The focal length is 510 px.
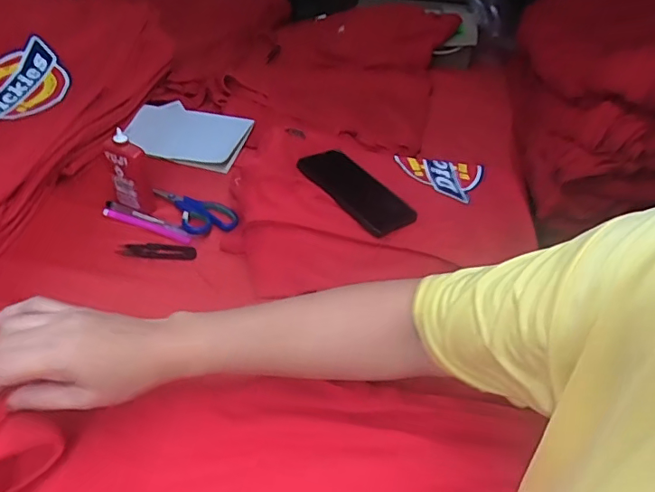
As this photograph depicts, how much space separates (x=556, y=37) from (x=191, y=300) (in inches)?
30.86

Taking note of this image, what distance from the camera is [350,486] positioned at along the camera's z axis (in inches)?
16.04

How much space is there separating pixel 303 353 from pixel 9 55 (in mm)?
708

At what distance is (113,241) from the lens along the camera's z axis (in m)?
0.657

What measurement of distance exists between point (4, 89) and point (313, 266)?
539 millimetres

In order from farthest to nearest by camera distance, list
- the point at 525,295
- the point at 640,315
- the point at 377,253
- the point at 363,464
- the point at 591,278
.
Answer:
the point at 377,253 > the point at 363,464 > the point at 525,295 > the point at 591,278 > the point at 640,315

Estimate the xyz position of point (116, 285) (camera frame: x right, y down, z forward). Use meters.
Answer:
(-0.251, 0.047, 0.603)

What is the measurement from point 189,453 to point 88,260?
0.315 meters

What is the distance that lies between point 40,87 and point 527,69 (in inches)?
32.66

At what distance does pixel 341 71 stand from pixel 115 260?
566 millimetres

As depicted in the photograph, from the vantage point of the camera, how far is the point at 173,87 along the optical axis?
911 mm

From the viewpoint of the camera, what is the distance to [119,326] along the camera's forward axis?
364 millimetres

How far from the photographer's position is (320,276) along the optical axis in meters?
0.606

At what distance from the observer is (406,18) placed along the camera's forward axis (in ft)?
3.308

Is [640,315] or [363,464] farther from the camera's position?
[363,464]

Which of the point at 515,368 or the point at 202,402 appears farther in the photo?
the point at 202,402

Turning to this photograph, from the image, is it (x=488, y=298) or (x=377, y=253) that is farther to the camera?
(x=377, y=253)

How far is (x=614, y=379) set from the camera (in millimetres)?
249

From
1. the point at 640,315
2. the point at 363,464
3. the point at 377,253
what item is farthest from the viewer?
the point at 377,253

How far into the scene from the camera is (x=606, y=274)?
255 mm

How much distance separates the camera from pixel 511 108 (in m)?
0.941

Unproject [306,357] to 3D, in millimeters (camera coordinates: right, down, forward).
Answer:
(-17, 89, 406)

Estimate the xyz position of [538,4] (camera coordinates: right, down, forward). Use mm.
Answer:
(403, -461, 972)
